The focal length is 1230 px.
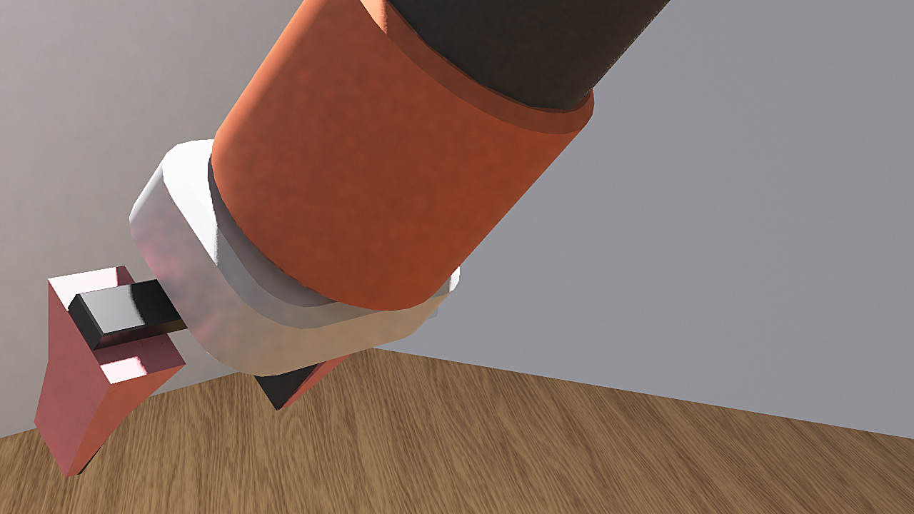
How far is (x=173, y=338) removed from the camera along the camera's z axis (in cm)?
342.1

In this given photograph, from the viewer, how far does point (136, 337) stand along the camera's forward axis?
0.900ft

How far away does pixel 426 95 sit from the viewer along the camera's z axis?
237 mm

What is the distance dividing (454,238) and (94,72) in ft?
8.985

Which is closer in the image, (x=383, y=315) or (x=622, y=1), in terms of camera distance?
(x=622, y=1)

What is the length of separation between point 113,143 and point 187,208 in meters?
2.817

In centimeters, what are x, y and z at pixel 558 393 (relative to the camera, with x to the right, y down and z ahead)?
(35.4, 47.6, 427.2)

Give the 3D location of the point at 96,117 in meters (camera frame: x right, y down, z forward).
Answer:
(-0.850, -0.329, 2.890)

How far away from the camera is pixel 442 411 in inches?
151.40

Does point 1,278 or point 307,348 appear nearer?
point 307,348

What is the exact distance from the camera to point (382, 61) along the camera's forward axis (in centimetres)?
23.8

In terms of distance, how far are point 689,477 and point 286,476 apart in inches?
53.09

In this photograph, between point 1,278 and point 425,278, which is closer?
point 425,278

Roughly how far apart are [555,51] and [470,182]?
33 millimetres

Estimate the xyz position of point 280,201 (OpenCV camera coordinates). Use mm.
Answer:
(-37, -12, 260)

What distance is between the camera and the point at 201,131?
127.02 inches

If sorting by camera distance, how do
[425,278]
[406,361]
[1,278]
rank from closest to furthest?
[425,278] → [1,278] → [406,361]

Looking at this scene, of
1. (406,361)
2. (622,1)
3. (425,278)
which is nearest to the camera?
(622,1)

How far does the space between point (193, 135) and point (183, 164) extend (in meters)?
3.012

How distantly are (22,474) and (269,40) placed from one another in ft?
4.267

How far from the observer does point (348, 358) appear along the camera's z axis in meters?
4.091

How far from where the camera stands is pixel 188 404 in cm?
343.0

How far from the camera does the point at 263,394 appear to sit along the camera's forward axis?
3.628m
